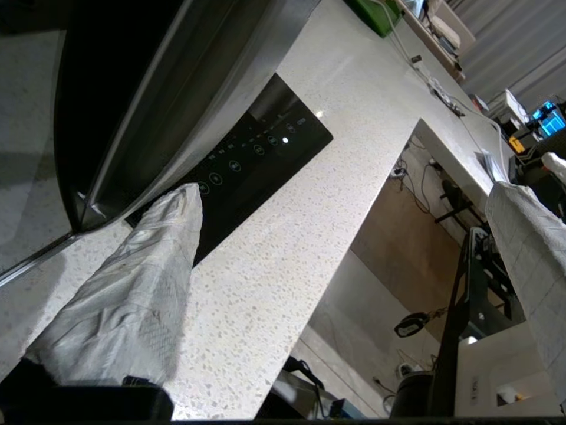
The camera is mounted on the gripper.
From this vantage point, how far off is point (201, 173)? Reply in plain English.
About 31.9 centimetres from the camera.
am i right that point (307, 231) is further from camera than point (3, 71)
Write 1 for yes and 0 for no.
1
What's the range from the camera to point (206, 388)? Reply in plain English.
I'd say 23.2 centimetres.
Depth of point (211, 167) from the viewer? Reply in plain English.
About 32.9 centimetres from the camera.
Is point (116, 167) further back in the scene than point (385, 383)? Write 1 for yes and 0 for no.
0
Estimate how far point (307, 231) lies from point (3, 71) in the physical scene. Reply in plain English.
approx 25.4 centimetres
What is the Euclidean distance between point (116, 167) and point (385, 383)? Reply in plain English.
Roughly 150.9 centimetres in a straight line.
